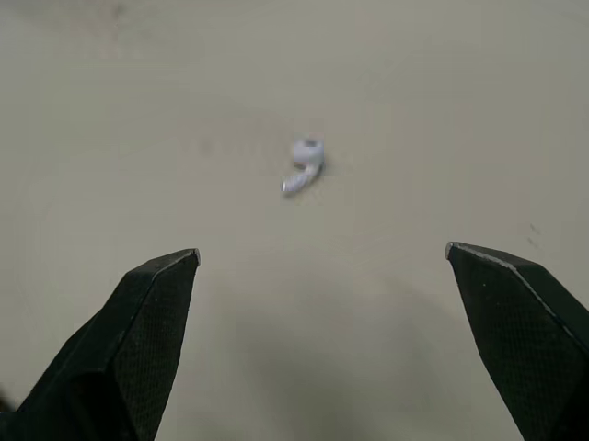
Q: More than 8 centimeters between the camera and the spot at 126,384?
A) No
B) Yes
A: A)
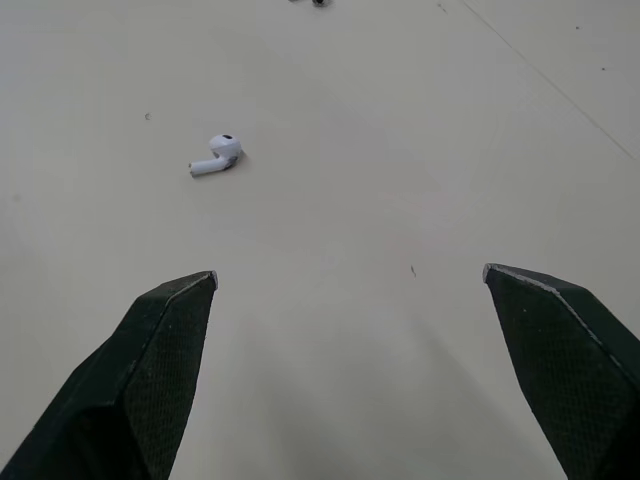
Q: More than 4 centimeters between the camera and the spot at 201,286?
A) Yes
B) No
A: A)
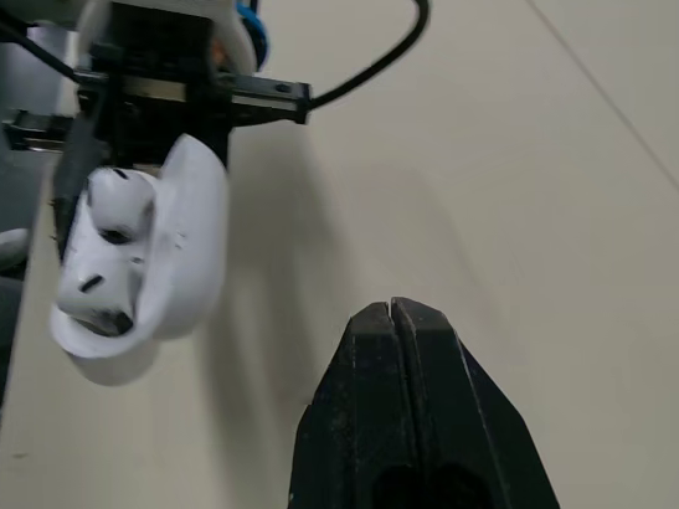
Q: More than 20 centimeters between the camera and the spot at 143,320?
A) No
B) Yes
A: A)
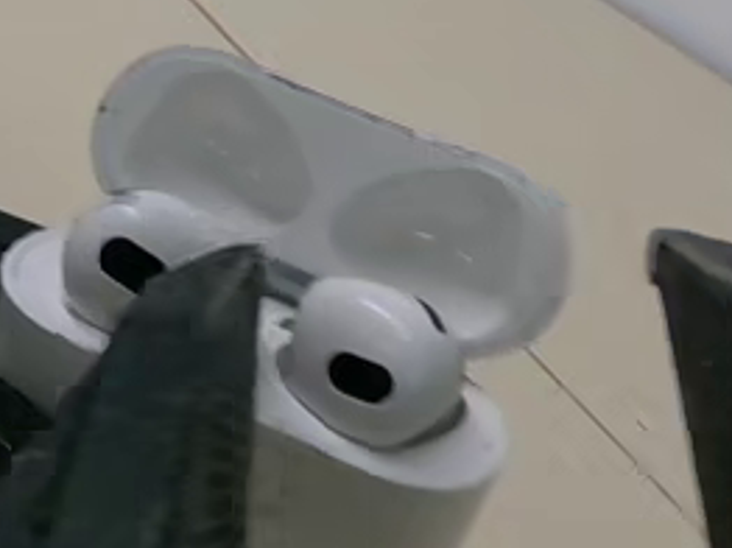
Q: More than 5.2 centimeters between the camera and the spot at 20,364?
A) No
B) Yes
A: B)
